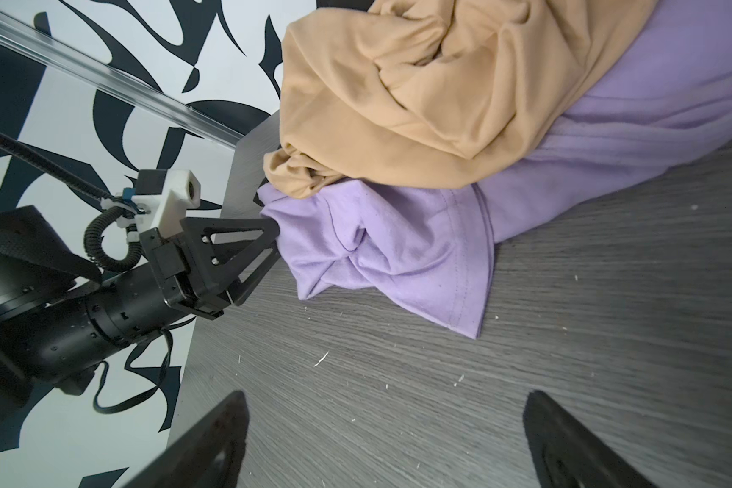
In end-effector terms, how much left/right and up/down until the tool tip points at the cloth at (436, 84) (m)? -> Move 0.028 metres right and 0.090 metres up.
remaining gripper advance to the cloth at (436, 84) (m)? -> About 0.112 metres, forward only.
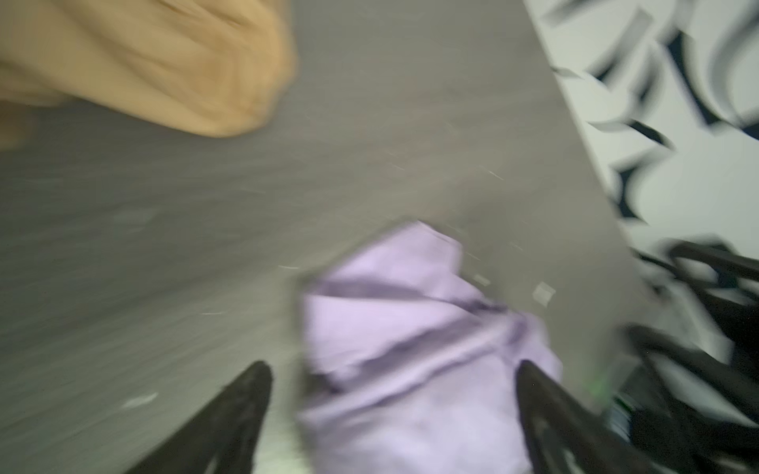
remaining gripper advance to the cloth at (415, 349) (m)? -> About 0.091 metres, forward only.
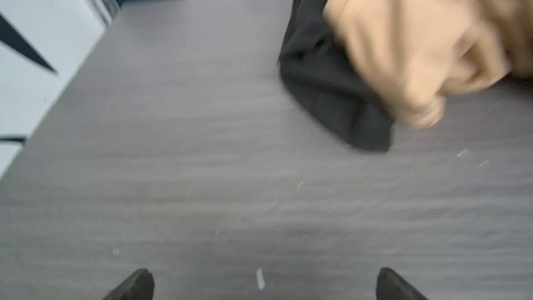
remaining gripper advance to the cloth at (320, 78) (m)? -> About 0.123 metres, forward only.
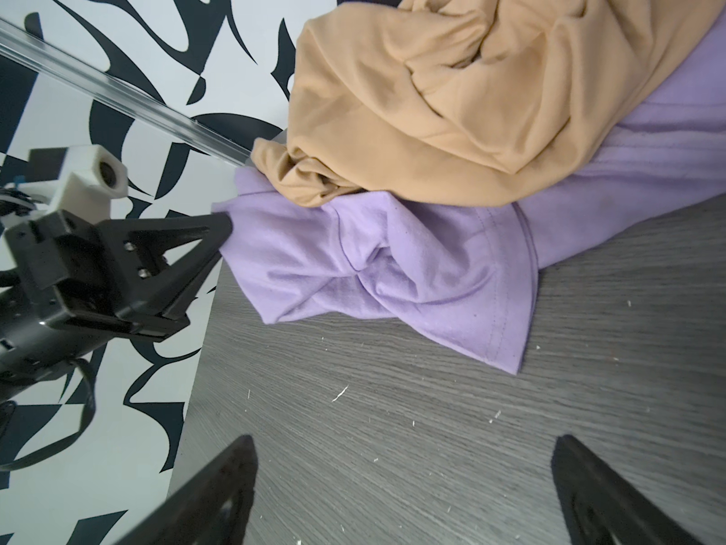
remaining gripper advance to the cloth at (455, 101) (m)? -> About 0.113 metres, forward only.
